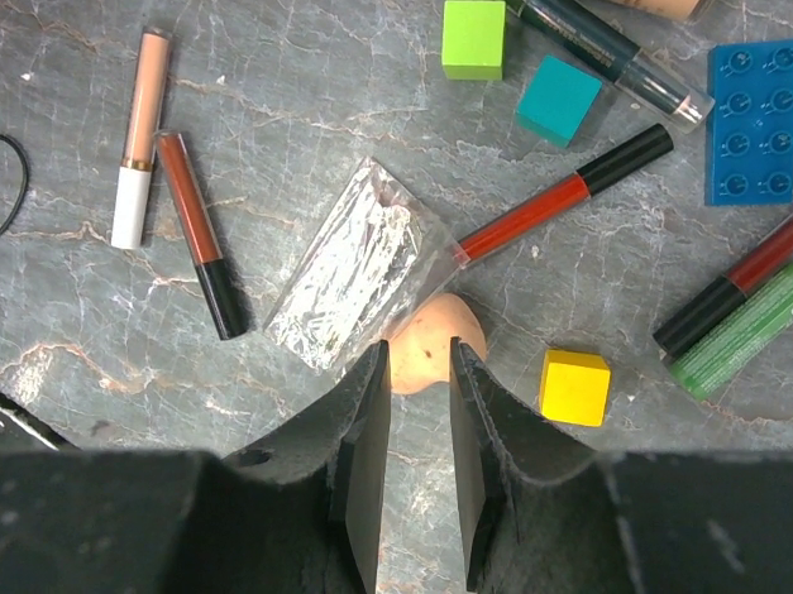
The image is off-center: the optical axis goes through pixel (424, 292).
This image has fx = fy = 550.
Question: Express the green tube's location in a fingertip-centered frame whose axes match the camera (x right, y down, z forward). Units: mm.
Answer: (122, 11, 75)

